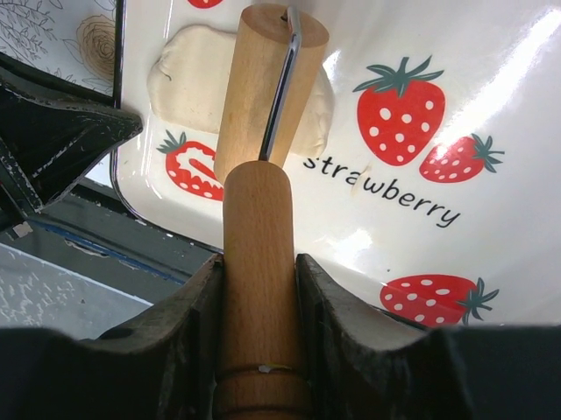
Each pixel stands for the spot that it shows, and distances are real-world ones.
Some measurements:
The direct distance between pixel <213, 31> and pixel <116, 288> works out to 30.1 centimeters.
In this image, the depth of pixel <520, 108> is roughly 20.2 centimeters.
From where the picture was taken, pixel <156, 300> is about 40.0 centimeters away.
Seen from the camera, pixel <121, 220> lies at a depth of 32.5 centimeters.
